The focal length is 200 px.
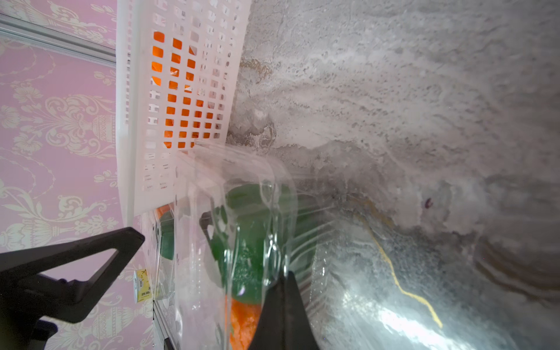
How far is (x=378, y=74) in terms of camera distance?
11.7cm

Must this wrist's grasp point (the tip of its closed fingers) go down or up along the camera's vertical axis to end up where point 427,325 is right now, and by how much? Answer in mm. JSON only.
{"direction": "down", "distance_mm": 22}

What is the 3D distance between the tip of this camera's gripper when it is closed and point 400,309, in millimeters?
71

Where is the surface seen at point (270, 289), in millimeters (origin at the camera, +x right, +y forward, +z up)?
(-4, 83, -47)

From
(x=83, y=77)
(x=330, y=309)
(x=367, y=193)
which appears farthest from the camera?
(x=83, y=77)

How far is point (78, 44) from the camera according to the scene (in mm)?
550

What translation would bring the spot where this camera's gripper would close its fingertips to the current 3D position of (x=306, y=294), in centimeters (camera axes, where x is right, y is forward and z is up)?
(2.1, 6.2, -4.1)

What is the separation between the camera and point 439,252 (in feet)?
0.32

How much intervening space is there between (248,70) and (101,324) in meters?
0.82

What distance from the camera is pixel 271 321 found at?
0.07 m

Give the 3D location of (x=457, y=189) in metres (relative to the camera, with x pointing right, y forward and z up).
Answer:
(0.082, 0.091, -0.008)

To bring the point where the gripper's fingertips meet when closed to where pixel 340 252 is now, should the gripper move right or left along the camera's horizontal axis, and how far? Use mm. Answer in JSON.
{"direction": "right", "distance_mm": 42}

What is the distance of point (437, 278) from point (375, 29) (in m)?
0.13

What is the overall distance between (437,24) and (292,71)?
0.10 m

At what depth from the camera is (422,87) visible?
0.10 meters

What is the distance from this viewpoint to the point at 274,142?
190 mm

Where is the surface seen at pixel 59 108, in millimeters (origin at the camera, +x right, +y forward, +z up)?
(-611, 543, 162)

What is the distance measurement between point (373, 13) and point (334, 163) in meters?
0.09

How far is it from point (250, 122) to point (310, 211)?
12.0 cm

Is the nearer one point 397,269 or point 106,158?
point 397,269

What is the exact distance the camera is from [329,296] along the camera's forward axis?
5.64 inches

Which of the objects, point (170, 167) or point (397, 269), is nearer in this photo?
point (397, 269)

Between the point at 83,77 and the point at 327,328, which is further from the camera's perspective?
the point at 83,77

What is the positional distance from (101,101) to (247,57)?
641mm

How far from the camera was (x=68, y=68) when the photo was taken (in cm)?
55.6

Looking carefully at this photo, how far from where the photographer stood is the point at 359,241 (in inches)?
4.97

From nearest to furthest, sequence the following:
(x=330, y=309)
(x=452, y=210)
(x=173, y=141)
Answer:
(x=452, y=210), (x=330, y=309), (x=173, y=141)
